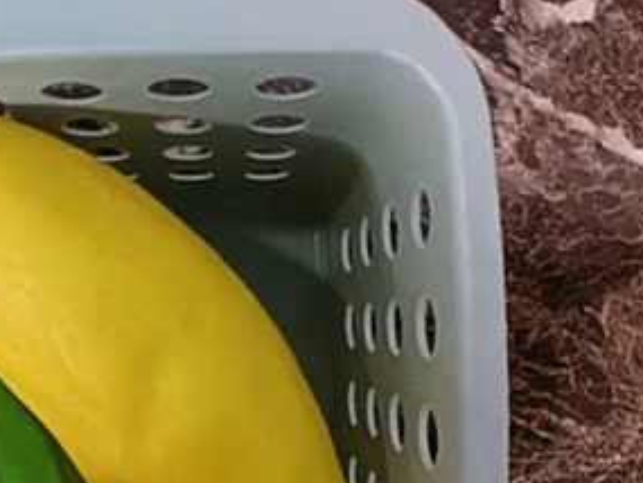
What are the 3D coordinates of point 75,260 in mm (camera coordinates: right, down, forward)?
(-30, 2, 92)

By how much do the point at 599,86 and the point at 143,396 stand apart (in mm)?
145

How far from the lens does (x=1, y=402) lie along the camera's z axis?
135 mm

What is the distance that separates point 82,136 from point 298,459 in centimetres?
6.0

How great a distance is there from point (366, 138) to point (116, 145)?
4.0 cm

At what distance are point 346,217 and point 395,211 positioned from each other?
0.032 m

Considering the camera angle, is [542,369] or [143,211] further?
[542,369]

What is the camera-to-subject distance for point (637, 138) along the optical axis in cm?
18.6

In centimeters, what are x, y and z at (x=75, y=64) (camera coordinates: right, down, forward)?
(-3.0, -2.2, 9.0)

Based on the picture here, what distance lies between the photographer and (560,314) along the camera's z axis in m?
0.179

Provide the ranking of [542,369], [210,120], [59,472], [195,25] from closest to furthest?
[195,25]
[210,120]
[59,472]
[542,369]

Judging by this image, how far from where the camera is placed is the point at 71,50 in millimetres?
88

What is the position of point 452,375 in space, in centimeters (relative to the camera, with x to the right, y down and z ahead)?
(1.6, 1.6, 9.4)

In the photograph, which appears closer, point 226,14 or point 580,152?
point 226,14

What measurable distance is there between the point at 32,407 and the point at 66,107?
0.043 m

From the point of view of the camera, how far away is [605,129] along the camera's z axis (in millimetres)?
185

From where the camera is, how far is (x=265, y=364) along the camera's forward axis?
0.325ft

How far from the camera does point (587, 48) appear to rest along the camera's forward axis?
0.187 meters

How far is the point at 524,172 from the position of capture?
0.181 meters

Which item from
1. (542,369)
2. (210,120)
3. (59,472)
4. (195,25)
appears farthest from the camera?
(542,369)

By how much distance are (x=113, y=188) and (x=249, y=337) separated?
2.7 cm

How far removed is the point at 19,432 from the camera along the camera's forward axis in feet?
0.440

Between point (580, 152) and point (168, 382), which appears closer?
point (168, 382)
